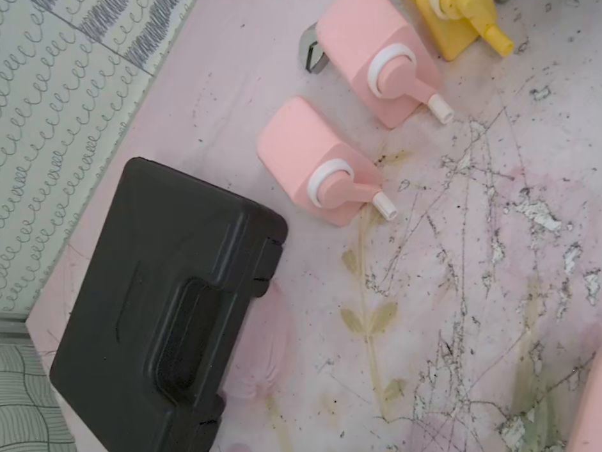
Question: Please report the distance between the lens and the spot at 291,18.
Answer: 458 mm.

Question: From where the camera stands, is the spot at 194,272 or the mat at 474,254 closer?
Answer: The mat at 474,254.

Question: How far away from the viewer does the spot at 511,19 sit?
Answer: 313 mm.

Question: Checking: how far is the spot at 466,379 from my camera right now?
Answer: 272 mm.

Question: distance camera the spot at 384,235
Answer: 336 mm.

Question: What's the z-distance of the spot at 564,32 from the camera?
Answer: 286 mm.

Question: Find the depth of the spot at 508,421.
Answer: 251 mm.

